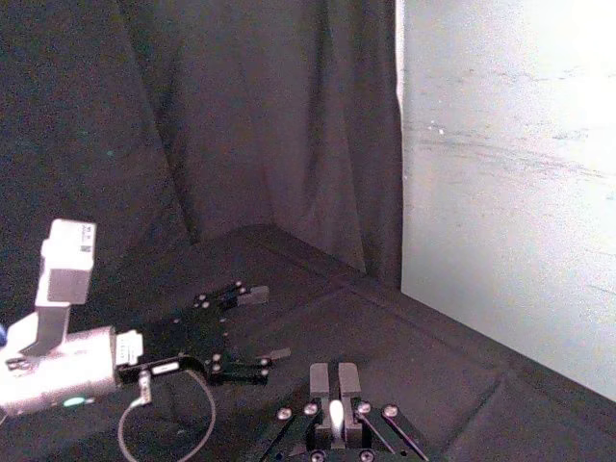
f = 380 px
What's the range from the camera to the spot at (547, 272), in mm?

about 696 millimetres

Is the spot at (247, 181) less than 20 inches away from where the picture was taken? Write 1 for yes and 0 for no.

0

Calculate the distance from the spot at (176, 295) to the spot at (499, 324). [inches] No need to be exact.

about 26 inches

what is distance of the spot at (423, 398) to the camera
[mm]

about 412 millimetres

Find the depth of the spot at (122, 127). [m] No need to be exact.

about 0.65 metres

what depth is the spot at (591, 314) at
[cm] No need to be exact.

about 66 centimetres

